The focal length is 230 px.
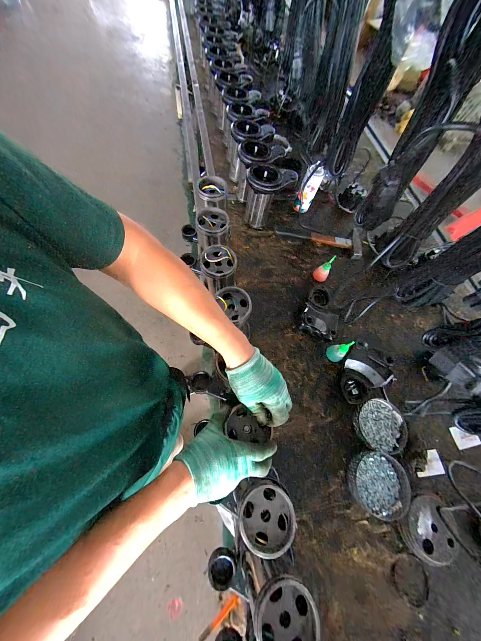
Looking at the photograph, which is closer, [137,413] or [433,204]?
[137,413]

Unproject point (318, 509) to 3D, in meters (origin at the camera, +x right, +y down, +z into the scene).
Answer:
(0.182, 0.440, 0.528)

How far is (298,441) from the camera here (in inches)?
23.21

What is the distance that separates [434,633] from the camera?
1.485 ft

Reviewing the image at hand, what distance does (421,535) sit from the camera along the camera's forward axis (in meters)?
0.502

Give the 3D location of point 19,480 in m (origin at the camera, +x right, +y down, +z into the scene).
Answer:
(-0.163, 0.117, 0.167)

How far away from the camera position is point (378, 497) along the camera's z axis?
0.541 m

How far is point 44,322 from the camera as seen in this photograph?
19.1 centimetres

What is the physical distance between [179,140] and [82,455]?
8.379 ft

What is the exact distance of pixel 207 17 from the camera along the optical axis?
1.213m

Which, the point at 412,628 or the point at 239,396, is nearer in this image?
the point at 239,396

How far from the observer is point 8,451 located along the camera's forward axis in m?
0.158

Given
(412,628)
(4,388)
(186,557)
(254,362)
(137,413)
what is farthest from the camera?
(186,557)

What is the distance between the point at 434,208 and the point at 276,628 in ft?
2.224

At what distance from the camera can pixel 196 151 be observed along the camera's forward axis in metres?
1.095

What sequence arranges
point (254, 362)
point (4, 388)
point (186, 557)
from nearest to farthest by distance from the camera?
point (4, 388) < point (254, 362) < point (186, 557)

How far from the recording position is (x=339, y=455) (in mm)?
571

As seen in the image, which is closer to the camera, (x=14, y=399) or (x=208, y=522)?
(x=14, y=399)

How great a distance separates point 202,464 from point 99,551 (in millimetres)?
138

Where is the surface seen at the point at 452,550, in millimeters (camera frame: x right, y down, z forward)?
(477, 518, 508)

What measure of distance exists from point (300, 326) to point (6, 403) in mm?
627

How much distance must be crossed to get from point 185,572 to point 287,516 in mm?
1062

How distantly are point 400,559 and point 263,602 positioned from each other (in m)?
0.398
